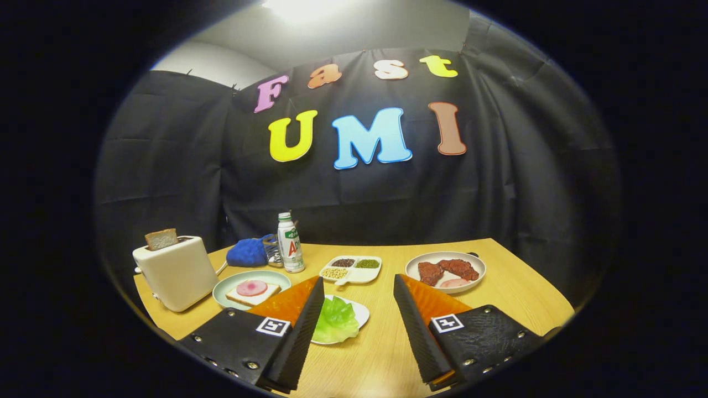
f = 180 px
### Tell me which of point (234,178) and point (353,112) sits nearer to the lens.
That's point (353,112).

### What's the camera depth reading for point (456,307) in cm? Roughly is fine.
Depth: 7 centimetres.

### Distance from camera to point (347,229): does it exceed 100 centimetres? Return a boolean.
false

### In the actual world, point (234,178) is how far from point (353,112) in cm? Roughly is fine.
About 72 centimetres.

### what is distance of point (328,213) to the camera
I need it in cm. Roughly is fine.
It's about 71 centimetres away.

### Let me know the depth of point (478,224). I need it in cm. Roughly is fine.
It's roughly 58 centimetres from the lens.

